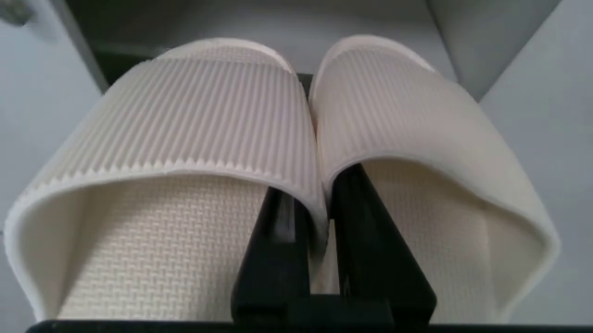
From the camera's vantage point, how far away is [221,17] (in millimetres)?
374

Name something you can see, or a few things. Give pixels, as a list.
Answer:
- white slippers [214, 120]
